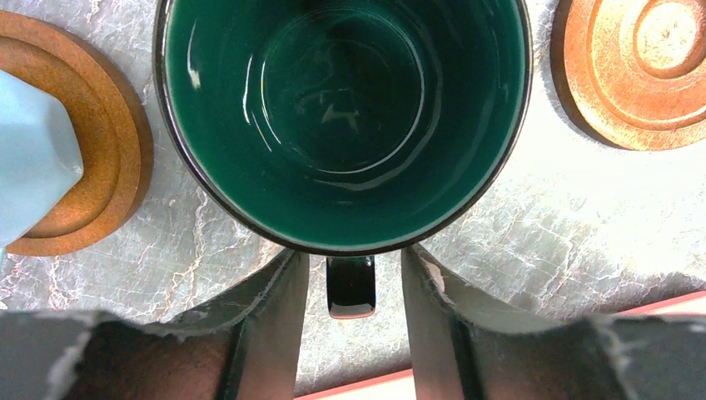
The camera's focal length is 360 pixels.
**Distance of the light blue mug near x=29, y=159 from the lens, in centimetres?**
12.8

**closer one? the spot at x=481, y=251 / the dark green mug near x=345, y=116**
dark green mug near x=345, y=116

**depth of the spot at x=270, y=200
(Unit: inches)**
4.1

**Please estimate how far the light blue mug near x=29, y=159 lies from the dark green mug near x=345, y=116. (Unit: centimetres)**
11.7

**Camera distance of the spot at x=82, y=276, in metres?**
0.190

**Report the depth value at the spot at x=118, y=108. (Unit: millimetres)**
159

